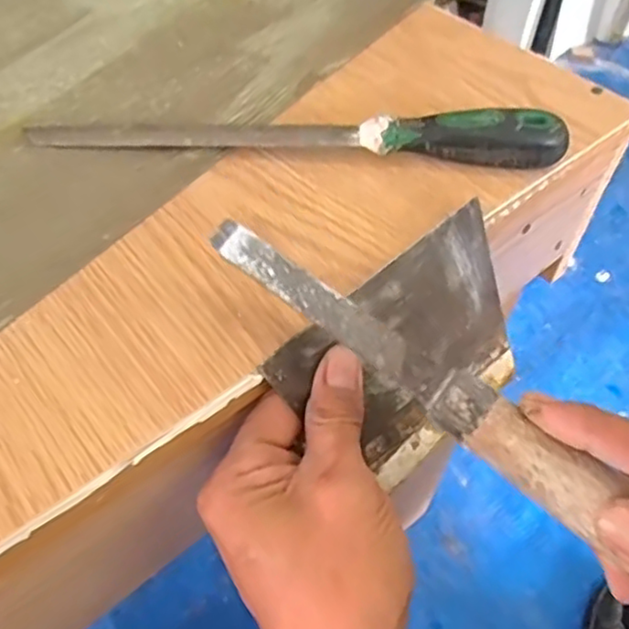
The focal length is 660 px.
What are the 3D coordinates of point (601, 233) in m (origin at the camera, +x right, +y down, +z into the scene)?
(0.560, -0.158, 1.283)

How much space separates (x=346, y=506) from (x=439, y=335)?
11.9cm

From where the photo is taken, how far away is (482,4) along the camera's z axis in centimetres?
175.8

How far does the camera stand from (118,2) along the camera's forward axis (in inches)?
19.28

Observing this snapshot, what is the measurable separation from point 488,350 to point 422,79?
0.643 ft

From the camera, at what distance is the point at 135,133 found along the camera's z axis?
37.4cm

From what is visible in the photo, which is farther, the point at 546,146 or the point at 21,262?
the point at 546,146

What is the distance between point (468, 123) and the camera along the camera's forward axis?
364 millimetres

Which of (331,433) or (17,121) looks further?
(17,121)

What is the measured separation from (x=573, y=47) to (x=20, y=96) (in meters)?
1.738

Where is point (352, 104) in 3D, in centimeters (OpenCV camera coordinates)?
(2.4, -13.3, 41.5)

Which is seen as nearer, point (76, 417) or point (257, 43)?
point (76, 417)

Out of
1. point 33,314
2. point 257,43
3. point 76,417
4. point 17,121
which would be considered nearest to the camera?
point 76,417

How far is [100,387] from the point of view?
0.888 ft

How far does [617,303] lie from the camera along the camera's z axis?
1.166 meters

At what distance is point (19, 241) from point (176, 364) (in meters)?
0.112

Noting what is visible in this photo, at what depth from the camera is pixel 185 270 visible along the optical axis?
12.50 inches

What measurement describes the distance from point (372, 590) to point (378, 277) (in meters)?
0.139

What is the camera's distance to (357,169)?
1.222ft

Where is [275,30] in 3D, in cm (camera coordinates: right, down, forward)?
(-2.8, -20.2, 46.8)

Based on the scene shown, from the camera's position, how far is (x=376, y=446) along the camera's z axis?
32.2cm

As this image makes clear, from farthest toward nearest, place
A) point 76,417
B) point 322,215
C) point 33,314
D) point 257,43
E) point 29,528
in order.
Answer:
point 257,43
point 322,215
point 33,314
point 76,417
point 29,528

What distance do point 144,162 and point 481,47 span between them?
261 mm
